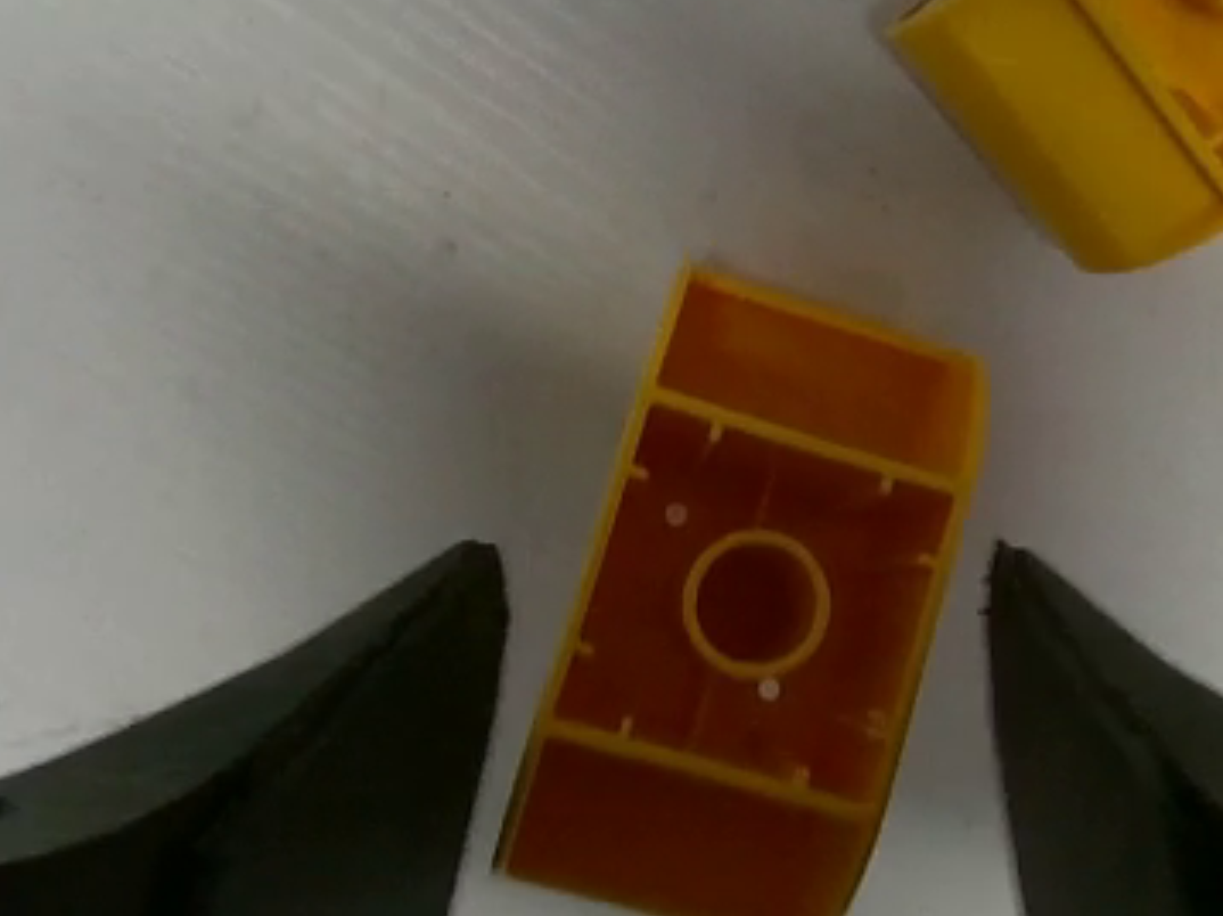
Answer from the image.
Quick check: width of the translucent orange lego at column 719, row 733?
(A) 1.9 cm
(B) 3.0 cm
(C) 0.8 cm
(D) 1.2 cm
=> B
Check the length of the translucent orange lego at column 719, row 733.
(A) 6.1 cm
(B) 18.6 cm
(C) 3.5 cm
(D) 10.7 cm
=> A
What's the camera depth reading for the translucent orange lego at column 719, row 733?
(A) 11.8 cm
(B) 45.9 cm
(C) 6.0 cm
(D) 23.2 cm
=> A
